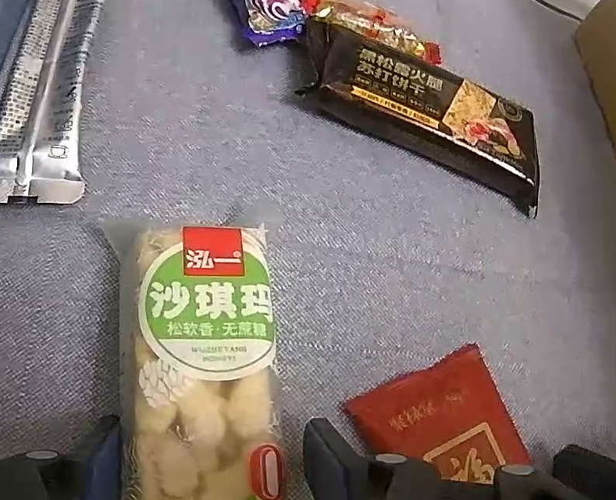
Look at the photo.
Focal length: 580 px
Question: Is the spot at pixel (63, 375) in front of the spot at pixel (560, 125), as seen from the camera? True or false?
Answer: True.

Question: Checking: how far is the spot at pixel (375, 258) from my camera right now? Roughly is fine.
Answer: 21 centimetres.

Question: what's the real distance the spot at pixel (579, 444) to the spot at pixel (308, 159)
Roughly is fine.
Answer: 15 centimetres.

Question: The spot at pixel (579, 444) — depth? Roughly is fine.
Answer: 20 centimetres.

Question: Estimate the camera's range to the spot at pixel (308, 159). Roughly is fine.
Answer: 22 centimetres.

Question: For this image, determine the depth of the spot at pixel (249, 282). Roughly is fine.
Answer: 16 centimetres.

